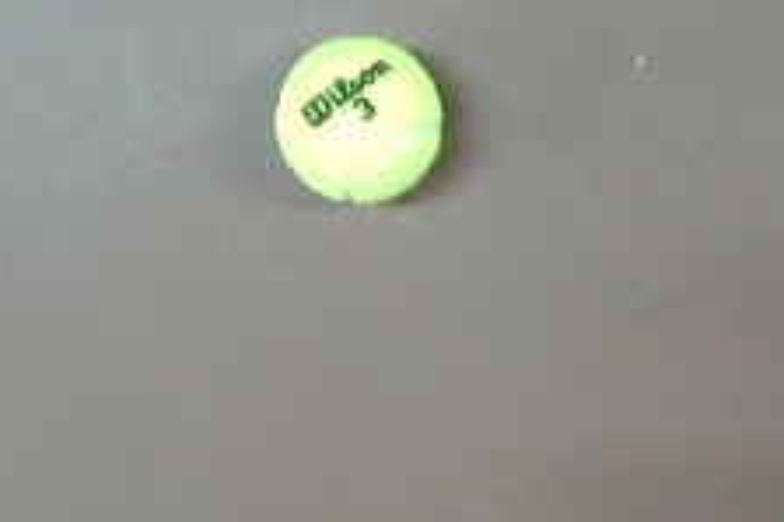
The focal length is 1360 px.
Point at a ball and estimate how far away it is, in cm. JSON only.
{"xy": [362, 110], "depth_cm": 53.7}
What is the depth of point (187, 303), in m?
0.613
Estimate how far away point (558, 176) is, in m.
0.601
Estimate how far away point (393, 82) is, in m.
0.542
